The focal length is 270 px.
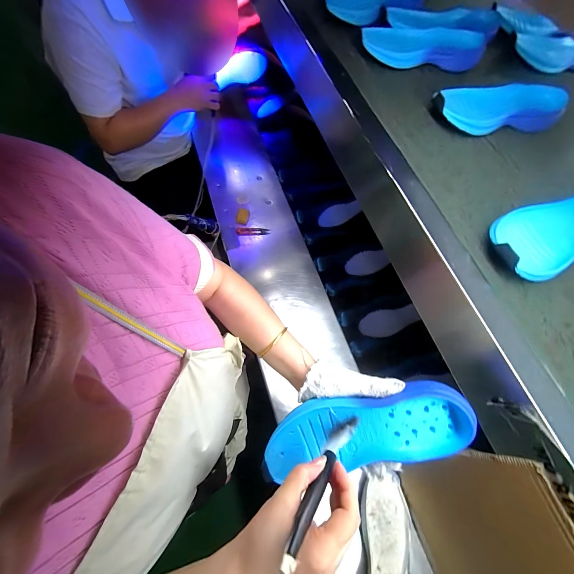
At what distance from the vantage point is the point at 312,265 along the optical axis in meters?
0.82

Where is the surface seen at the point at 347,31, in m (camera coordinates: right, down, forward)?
(0.125, -0.525, 0.548)

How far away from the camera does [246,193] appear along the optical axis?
90.3 centimetres

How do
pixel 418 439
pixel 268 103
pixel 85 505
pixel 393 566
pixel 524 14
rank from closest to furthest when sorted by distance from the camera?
pixel 85 505, pixel 418 439, pixel 393 566, pixel 524 14, pixel 268 103

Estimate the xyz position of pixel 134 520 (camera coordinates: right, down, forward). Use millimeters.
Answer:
(-118, 181, 206)

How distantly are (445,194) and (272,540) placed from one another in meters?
0.47

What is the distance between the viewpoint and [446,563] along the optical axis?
51.5cm

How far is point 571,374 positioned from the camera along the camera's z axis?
297mm

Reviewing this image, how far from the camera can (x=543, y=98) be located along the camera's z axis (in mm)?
449

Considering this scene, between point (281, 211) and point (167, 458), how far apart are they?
778 millimetres

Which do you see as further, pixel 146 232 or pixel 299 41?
pixel 299 41

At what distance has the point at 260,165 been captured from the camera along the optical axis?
3.248ft

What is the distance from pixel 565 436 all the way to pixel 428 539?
45.8 centimetres

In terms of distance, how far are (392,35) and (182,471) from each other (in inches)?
31.02

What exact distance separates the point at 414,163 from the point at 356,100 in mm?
159

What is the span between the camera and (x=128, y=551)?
0.21m

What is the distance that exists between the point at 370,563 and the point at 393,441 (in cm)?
41.5

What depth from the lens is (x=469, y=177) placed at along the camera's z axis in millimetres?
419

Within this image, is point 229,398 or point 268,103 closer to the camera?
point 229,398

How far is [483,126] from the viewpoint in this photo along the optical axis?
0.45 m

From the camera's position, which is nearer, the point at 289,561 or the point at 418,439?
the point at 289,561

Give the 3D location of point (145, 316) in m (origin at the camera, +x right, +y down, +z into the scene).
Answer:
(-0.121, 0.025, 0.227)

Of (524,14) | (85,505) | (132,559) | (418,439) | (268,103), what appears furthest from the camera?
(268,103)
